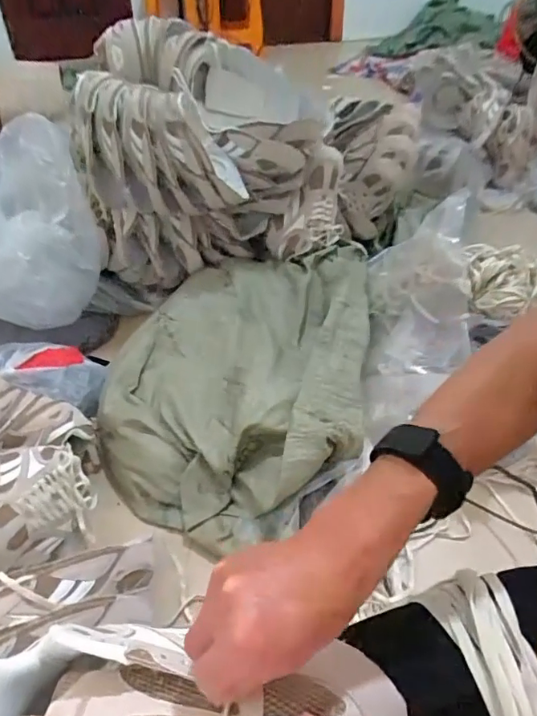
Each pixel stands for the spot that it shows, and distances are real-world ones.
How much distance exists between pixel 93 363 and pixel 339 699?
850mm

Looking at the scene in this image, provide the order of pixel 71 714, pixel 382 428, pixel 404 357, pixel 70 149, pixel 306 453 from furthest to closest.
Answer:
pixel 70 149 > pixel 404 357 > pixel 382 428 > pixel 306 453 > pixel 71 714

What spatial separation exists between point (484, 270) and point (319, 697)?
807 millimetres

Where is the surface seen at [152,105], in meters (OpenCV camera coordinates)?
(-0.231, -0.496, 1.019)

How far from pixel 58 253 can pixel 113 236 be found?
14.0cm

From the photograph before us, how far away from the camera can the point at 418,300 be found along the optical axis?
972 mm

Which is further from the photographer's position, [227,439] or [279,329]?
[279,329]

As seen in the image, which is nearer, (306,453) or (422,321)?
(306,453)

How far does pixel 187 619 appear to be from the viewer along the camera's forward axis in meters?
0.664

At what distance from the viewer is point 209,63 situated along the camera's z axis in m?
1.060

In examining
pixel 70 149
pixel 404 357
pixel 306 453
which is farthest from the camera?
pixel 70 149

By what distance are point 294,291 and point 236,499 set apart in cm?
47.4

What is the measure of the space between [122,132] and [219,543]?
764 mm

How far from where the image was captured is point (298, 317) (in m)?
1.019

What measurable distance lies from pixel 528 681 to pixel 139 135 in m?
0.979

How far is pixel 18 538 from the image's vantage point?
61.7 cm

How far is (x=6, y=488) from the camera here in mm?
655

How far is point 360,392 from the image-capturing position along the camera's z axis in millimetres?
830

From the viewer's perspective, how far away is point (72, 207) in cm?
107.6

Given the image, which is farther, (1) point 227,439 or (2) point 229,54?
(2) point 229,54

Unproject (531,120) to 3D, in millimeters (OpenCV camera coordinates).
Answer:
(798, -717, 1630)

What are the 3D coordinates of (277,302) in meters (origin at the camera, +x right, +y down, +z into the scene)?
(0.017, -0.110, 1.024)

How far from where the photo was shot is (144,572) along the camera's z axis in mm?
653
